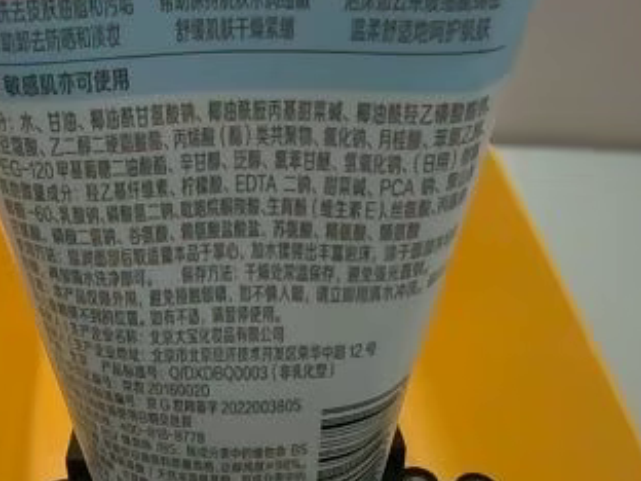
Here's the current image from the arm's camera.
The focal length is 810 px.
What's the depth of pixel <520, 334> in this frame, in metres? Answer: Measured from the camera, pixel <520, 334> is 0.299 m away.
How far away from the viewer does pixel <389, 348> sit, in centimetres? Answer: The camera is separated from pixel <389, 348> by 10.6 cm.
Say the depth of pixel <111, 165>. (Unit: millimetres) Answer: Seen from the camera, pixel <111, 165> lies at a depth of 82 mm.
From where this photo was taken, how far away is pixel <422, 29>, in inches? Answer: Along the camera's viewing axis, pixel <422, 29> is 3.1 in out.
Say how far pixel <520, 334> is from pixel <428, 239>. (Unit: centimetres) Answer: The straight-line distance between pixel <520, 334> and pixel <428, 239> is 21.5 cm.
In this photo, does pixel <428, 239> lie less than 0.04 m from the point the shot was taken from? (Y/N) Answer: N
